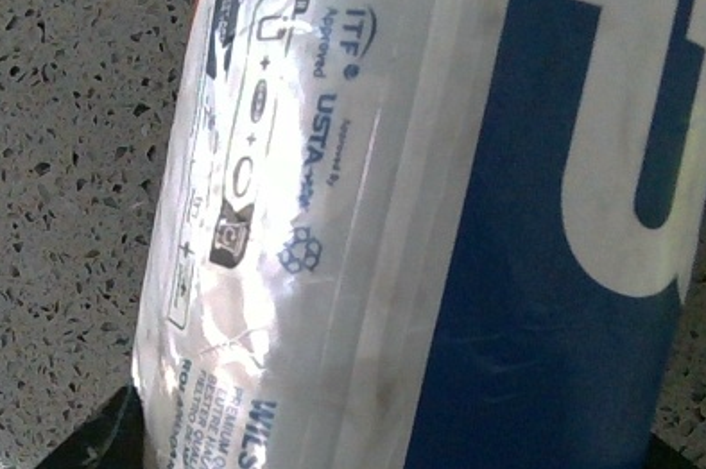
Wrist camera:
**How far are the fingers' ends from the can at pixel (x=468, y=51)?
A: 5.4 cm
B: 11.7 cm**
A: 5.4 cm

